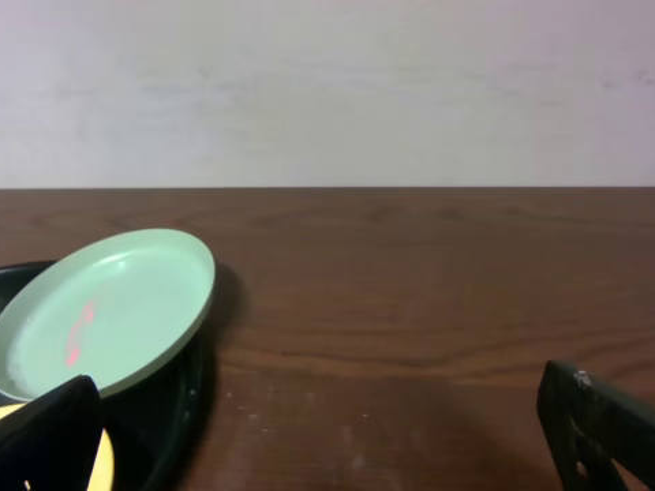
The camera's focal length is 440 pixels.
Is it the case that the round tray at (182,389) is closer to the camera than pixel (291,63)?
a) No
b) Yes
b)
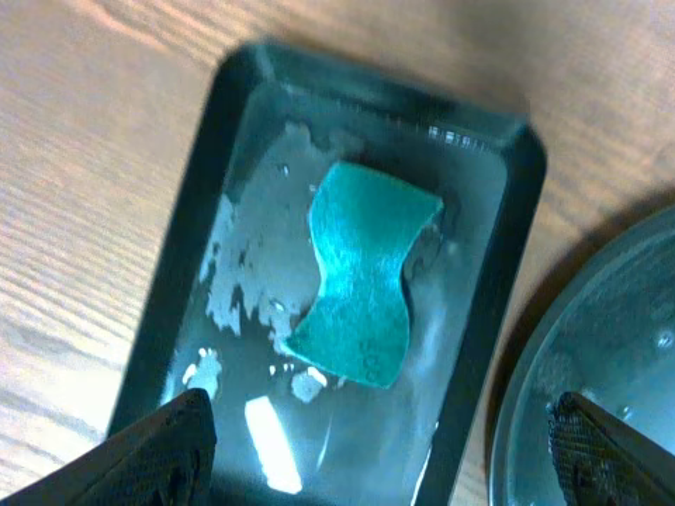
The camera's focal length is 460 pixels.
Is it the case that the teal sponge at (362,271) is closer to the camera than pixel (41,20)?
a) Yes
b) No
a)
